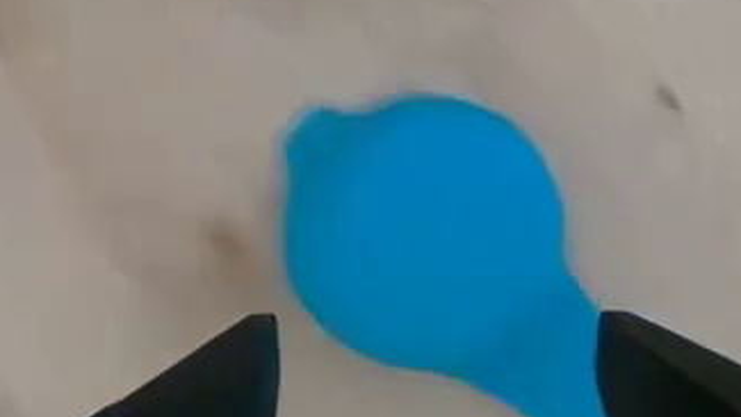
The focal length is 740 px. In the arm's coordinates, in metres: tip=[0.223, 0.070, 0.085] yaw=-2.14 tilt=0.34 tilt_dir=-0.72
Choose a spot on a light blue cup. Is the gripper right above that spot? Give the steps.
Light blue cup: at (427, 247)
Spot straight below the gripper: (402, 298)
Error right in the picture ≈ 0.005 m
Error up in the picture ≈ 0.011 m
Picture right, in the arm's axes = (cos(yaw), sin(yaw)) = (cos(-2.14), sin(-2.14)) = (-0.539, -0.842)
Picture up, in the arm's axes = (-sin(yaw), cos(yaw)) = (0.842, -0.539)
Move = error right * picture right + error up * picture up = 0.005 * (-0.539, -0.842) + 0.011 * (0.842, -0.539) = (0.007, -0.010) m
Target = tip + move = (0.223, 0.070) + (0.007, -0.010) = (0.230, 0.060) m
Length of the move = sqrt(0.007^2 + (-0.010)^2) = 0.012 m
Lined up (within 0.02 m)? 0.012 < 0.02, so yes
